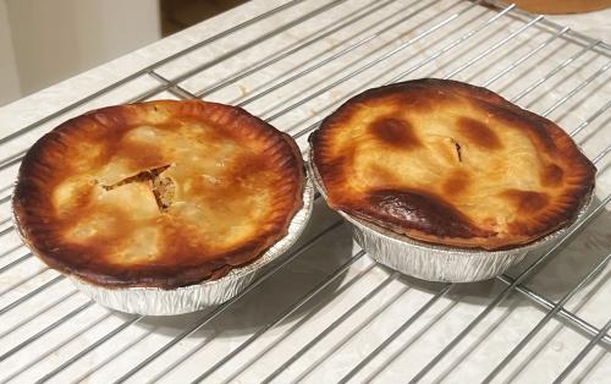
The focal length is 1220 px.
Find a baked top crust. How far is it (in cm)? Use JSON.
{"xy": [158, 193], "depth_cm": 59.8}
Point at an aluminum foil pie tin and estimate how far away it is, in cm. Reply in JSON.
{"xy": [197, 290], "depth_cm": 55.7}
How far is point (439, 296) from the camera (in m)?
0.620
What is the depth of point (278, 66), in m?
0.789
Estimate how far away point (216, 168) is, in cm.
61.8
